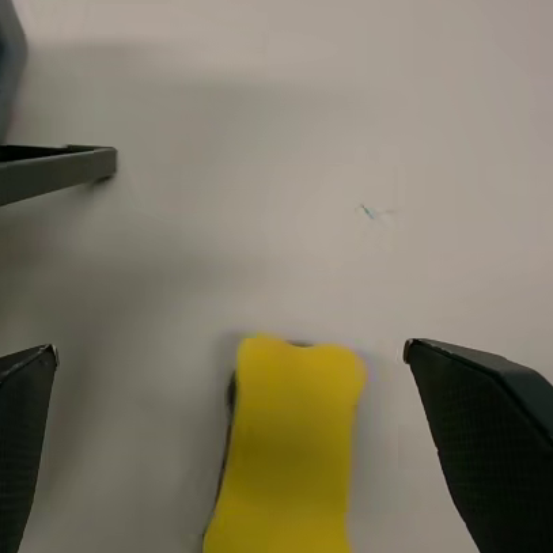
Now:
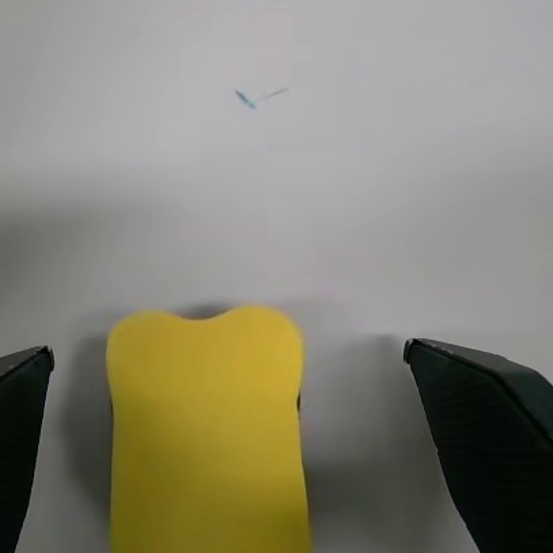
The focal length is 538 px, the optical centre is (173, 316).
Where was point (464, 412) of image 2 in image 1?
on the gripper
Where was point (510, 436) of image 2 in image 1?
on the gripper
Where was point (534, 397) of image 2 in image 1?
on the gripper
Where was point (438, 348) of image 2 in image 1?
on the gripper
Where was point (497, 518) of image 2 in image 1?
on the gripper
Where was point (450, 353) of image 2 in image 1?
on the gripper
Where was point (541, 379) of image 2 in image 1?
on the gripper
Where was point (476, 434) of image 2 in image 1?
on the gripper
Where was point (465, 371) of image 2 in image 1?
on the gripper
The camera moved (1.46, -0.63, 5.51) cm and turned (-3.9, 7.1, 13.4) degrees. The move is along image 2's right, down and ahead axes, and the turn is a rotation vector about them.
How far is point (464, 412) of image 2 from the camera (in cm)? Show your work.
Same point in image 1: it moves with the camera, so can't triangulate
Depth by eye ≈ 8.2 cm
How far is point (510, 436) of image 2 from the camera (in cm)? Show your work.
Same point in image 1: it moves with the camera, so can't triangulate
Depth by eye ≈ 7.1 cm
